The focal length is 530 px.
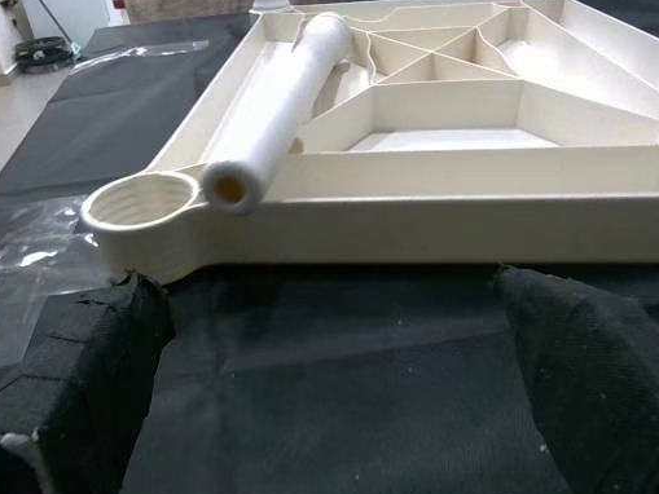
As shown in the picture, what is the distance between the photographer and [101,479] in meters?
0.072

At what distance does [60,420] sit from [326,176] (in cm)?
20.8

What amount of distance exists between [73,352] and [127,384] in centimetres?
1.3

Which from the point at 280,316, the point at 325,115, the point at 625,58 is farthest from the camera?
the point at 625,58

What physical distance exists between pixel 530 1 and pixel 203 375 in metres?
0.535

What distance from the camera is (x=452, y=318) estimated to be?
206 millimetres

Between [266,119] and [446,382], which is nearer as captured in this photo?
[446,382]

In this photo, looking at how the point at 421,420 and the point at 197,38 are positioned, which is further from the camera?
the point at 197,38

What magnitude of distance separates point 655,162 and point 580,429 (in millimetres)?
204

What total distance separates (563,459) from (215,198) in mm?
146

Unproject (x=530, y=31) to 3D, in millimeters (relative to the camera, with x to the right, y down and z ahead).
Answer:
(187, -201, 501)

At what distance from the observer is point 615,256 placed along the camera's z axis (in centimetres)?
22.4

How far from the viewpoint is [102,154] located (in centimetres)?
36.3

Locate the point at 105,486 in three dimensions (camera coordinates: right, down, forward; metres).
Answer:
(-0.032, 0.034, 0.073)

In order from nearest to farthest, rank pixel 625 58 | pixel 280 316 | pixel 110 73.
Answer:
pixel 280 316, pixel 625 58, pixel 110 73

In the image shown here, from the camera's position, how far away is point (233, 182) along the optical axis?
7.83 inches

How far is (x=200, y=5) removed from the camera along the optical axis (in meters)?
1.049

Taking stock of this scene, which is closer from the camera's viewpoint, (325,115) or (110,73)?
(325,115)

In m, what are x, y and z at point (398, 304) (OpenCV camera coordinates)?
(0.028, 0.023, 0.215)

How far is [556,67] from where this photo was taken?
0.423 metres

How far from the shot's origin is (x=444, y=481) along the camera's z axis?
0.152 m

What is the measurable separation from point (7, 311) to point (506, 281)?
215 millimetres

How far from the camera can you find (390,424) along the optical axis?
169 mm
